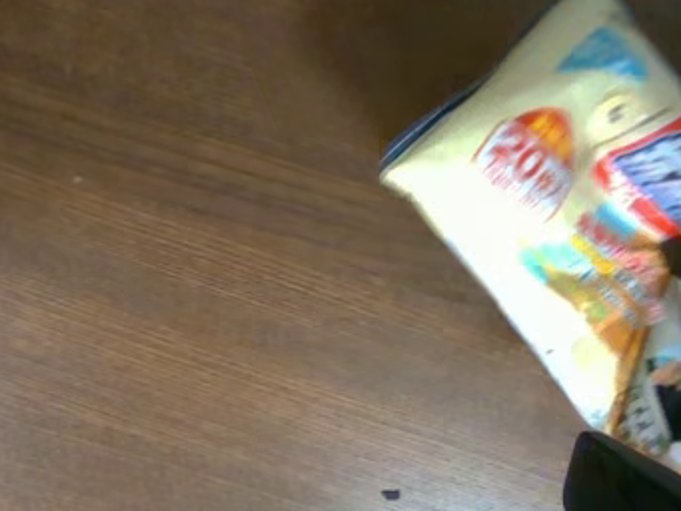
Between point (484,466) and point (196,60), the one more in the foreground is point (196,60).
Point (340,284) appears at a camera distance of 287 mm.
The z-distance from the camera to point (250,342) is 283 mm.
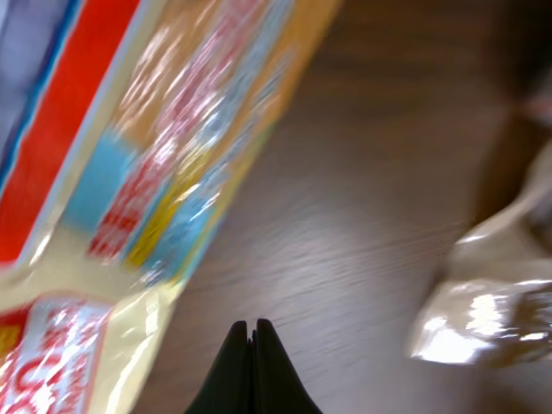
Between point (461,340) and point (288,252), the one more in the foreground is point (288,252).
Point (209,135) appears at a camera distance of 107 mm.
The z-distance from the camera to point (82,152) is 93 mm.
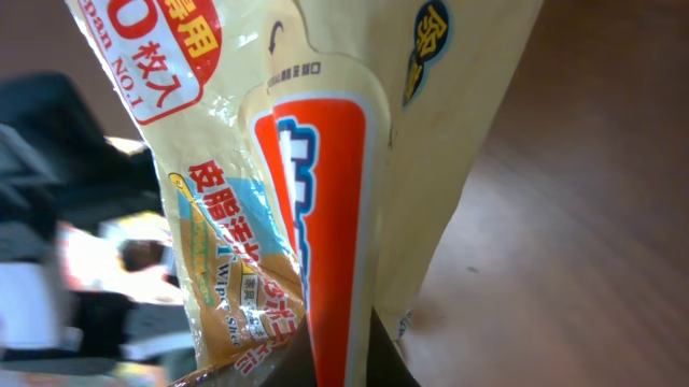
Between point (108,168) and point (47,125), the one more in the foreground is point (47,125).
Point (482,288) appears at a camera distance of 359 mm.
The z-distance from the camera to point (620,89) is 245 mm.
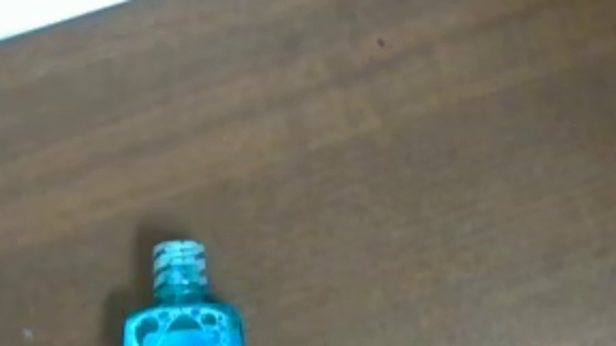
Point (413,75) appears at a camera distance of 492 mm.
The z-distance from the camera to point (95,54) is 509 mm.
